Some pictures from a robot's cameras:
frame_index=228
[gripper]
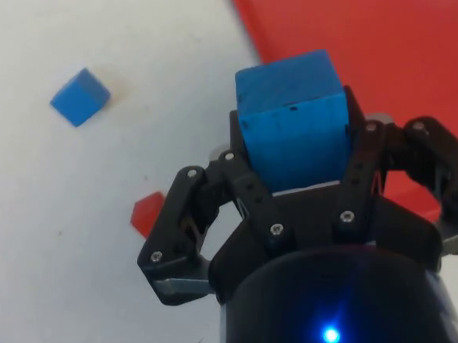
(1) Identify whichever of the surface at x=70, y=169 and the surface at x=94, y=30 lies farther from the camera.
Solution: the surface at x=70, y=169
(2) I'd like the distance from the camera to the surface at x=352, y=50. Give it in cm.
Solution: 37.1 cm
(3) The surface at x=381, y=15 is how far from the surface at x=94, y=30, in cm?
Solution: 21.5 cm
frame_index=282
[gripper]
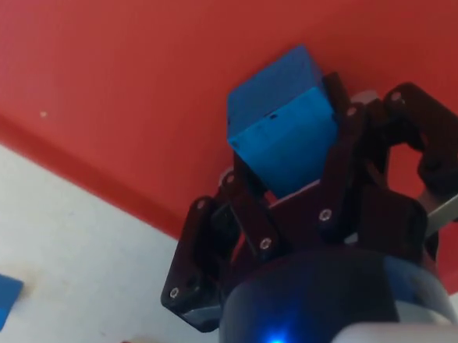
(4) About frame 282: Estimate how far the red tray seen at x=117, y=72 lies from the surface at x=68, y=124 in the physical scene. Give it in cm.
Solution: 4.9 cm
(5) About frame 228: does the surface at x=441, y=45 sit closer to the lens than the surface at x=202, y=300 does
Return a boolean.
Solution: true
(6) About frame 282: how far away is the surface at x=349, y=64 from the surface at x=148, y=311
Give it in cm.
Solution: 25.9 cm
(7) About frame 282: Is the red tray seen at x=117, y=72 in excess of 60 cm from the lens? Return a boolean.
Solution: false
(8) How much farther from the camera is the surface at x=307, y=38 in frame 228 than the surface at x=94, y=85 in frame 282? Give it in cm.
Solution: 9.3 cm
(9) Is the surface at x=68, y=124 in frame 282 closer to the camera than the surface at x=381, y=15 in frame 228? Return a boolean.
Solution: true
